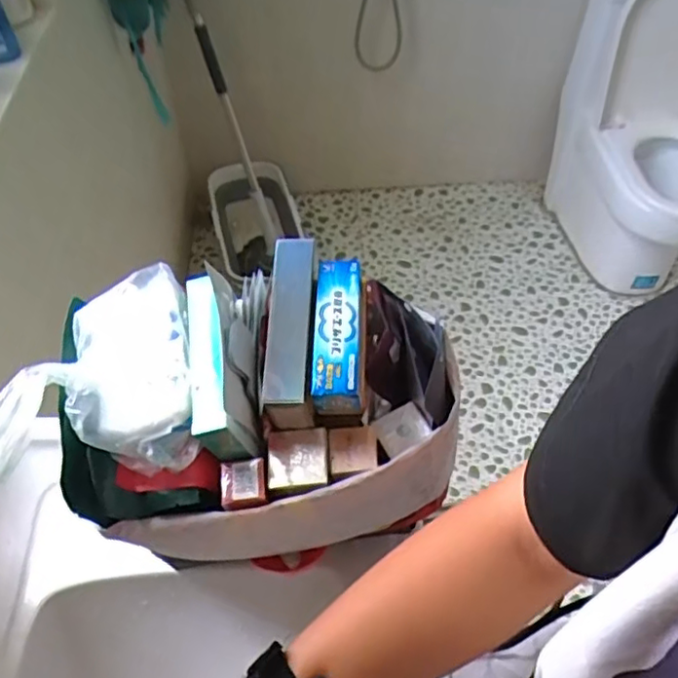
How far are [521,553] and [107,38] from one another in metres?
1.381

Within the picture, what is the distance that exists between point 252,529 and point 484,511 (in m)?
0.180

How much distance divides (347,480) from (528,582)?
134mm

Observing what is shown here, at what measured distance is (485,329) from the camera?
1831 millimetres

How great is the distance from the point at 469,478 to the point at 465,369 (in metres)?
0.337

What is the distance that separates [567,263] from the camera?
6.686 ft

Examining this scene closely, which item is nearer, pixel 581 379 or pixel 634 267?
pixel 581 379

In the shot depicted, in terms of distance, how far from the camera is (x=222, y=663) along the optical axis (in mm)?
624

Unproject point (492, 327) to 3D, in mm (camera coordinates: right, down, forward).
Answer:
(449, -33, 1831)

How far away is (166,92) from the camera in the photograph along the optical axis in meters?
1.673

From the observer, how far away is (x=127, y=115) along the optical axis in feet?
4.758

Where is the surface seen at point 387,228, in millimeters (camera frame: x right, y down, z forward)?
(162, -372, 2109)

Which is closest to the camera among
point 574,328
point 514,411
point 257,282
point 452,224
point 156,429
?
point 156,429

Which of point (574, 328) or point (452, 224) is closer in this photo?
point (574, 328)

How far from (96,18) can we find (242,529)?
1249mm

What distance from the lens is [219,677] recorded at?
2.039 ft

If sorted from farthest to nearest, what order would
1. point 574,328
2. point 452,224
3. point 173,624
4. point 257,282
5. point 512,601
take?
point 452,224 → point 574,328 → point 173,624 → point 257,282 → point 512,601

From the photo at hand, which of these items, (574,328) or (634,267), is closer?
(574,328)

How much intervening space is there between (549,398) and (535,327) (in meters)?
0.253

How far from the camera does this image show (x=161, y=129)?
149.1cm

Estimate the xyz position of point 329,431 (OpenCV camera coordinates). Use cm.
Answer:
(-0.7, 6.5, 44.4)

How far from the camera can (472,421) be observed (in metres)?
1.618

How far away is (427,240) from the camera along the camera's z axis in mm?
2083
